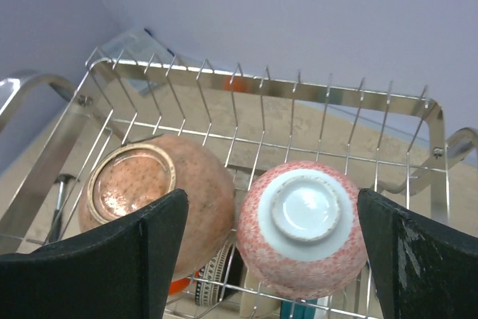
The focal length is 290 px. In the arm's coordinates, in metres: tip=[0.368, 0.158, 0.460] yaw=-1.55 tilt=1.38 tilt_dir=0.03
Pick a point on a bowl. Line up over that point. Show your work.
Bowl: pixel (300, 240)
Spot straight below the gripper: (278, 223)
Gap right in the image ~ 0.015 m
Gap up in the image ~ -0.012 m
Image right, in the arm's axes = (cos(yaw), sin(yaw)) = (cos(-1.55), sin(-1.55)) = (0.021, -1.000)
Image up, in the arm's axes = (-sin(yaw), cos(yaw)) = (1.000, 0.021)
Move = gap right * image right + gap up * image up = 0.015 * (0.021, -1.000) + (-0.012) * (1.000, 0.021) = (-0.012, -0.015) m
Goal = tip + move = (0.368, 0.158) + (-0.012, -0.015) = (0.356, 0.143) m
Length of the move = sqrt((-0.012)**2 + (-0.015)**2) = 0.019 m
Lined up to begin with (within 0.02 m)? 0.019 < 0.02, so yes
